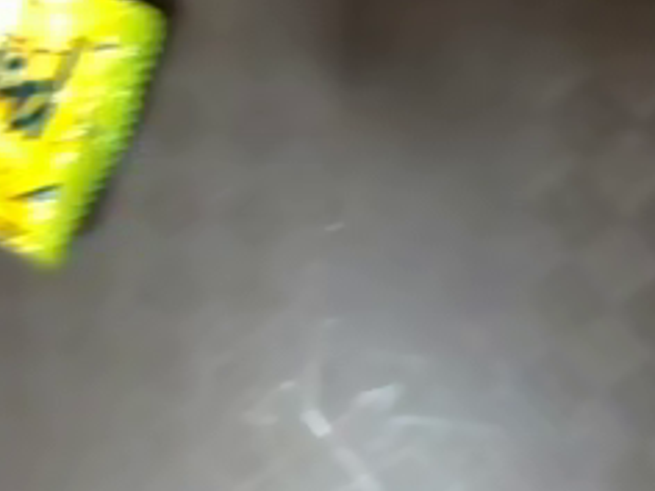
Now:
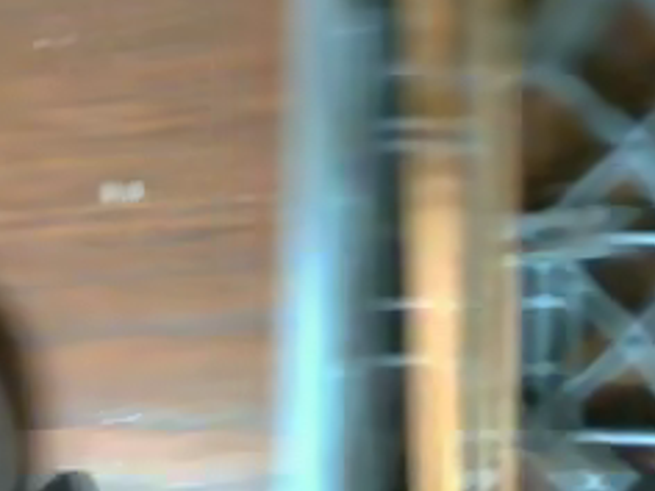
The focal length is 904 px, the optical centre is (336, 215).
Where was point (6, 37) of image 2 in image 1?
out of view
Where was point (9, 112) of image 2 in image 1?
out of view
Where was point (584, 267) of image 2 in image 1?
out of view
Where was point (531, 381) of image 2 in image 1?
out of view
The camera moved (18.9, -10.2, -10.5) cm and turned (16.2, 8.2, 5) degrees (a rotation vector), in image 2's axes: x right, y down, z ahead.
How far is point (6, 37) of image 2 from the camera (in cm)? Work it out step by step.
Match in image 1: out of view, so can't triangulate
Estimated depth ≈ 28.7 cm
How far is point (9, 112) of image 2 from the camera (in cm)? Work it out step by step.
Match in image 1: out of view, so can't triangulate
Estimated depth ≈ 28.6 cm
